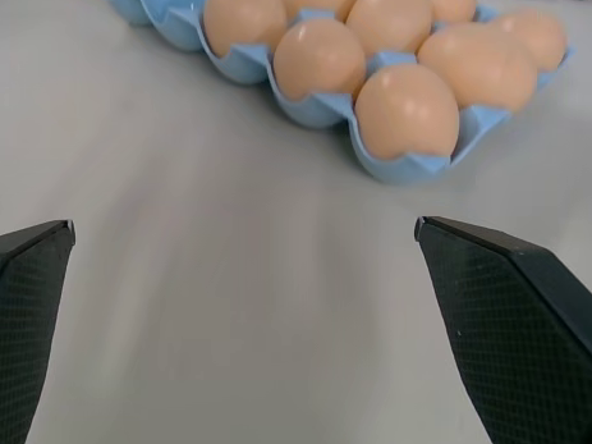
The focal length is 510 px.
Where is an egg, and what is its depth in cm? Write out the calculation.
Position in the image: (320, 55)
Endpoints: (272, 62), (364, 54)
Apparent span = √((364 - 272)² + (62 - 54)²) = 92 px
Real span ≈ 4.0 cm
Distance = focal length · real span / apparent span = 510 · 4.0 / 92 = 22.2 cm
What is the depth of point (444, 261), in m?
0.094
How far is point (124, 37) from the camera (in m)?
0.309
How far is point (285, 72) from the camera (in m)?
0.225
